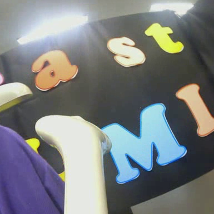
Measured point to point, the purple shirt near <2, 187> and the spot at <192, 86> are 37 inches apart.
Checking the spot at <192, 86> against the cream garment steamer near <82, 198>, the one with less depth is the cream garment steamer near <82, 198>.
Relative to the camera, the purple shirt near <2, 187> sits at a depth of 9 inches.
The spot at <189, 29> appears at a camera distance of 38 inches.
The scene depth at the spot at <39, 97> is 34 inches.
Comparing the spot at <191, 43> with the spot at <160, 147>, the nearer to the camera is the spot at <160, 147>.
